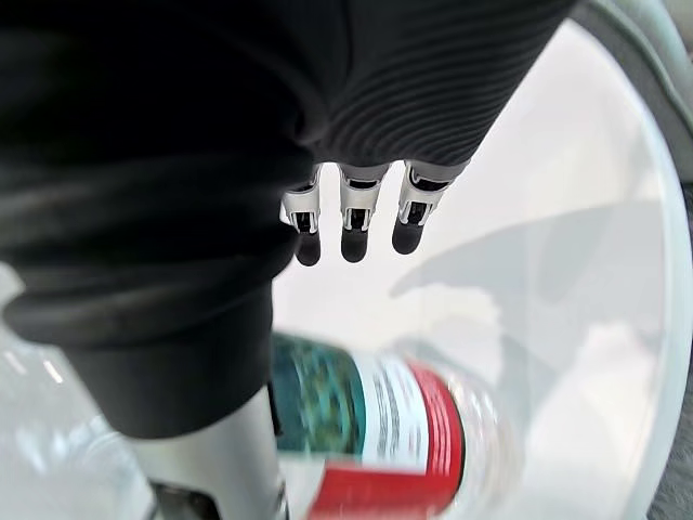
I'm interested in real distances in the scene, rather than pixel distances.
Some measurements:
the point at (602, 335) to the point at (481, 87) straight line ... 13.9 cm
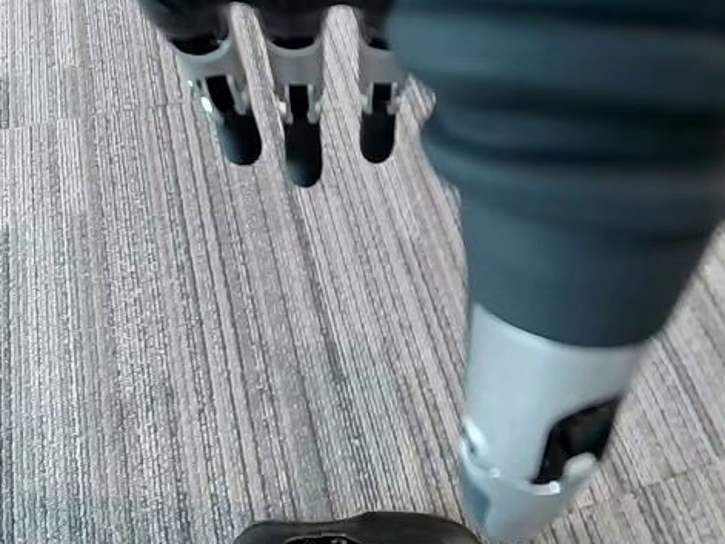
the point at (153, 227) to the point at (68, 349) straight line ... 12.4 cm
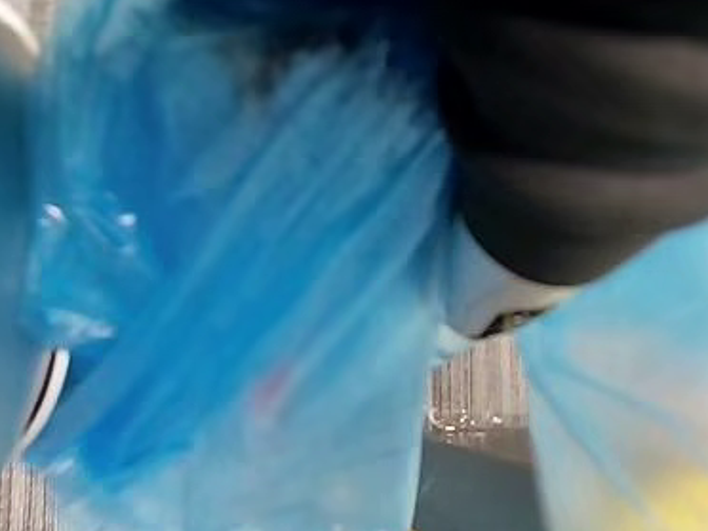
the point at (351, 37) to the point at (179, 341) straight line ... 5.2 cm
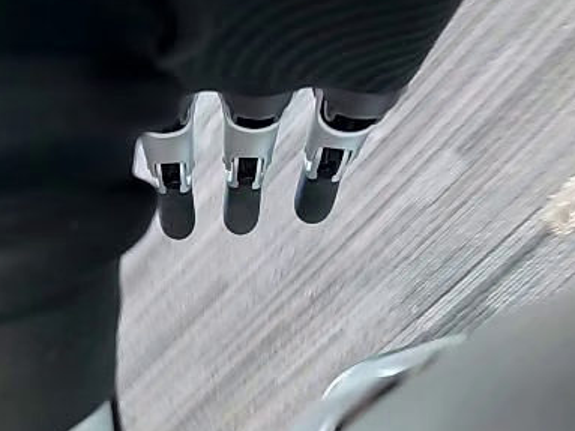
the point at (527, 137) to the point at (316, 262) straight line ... 27.9 cm
